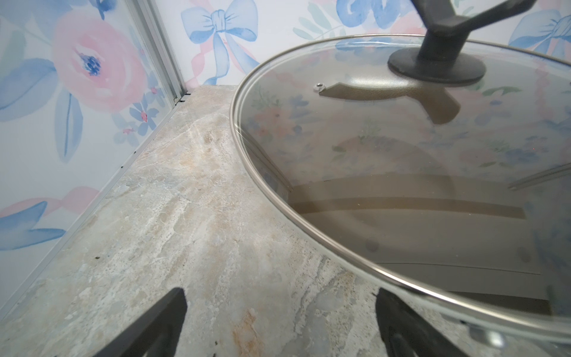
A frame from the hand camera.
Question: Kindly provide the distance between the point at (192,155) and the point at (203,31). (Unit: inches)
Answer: About 9.9 inches, straight-line.

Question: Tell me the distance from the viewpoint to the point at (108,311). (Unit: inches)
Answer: The camera is 6.3 inches from the point at (108,311).

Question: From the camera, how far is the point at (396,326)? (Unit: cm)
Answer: Estimated at 7.8 centimeters.

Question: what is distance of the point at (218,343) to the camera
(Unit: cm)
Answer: That's 14.2 centimeters.

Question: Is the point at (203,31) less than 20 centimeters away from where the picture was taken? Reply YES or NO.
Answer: NO.

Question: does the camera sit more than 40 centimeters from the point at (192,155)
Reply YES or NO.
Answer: NO.

